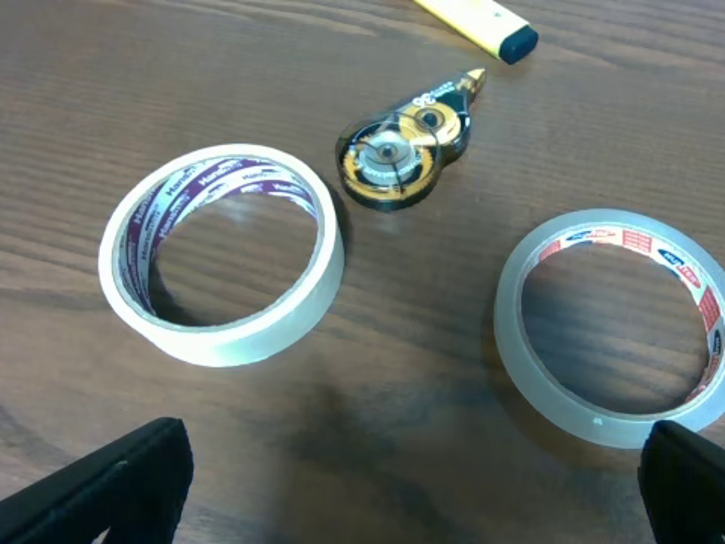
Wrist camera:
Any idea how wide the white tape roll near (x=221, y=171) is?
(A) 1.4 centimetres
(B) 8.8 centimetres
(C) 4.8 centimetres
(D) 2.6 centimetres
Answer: B
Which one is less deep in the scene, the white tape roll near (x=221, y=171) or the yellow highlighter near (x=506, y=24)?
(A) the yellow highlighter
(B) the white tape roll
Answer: B
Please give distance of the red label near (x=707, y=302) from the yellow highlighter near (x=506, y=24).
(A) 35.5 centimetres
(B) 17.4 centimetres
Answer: B
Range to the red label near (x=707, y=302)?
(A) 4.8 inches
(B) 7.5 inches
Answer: B
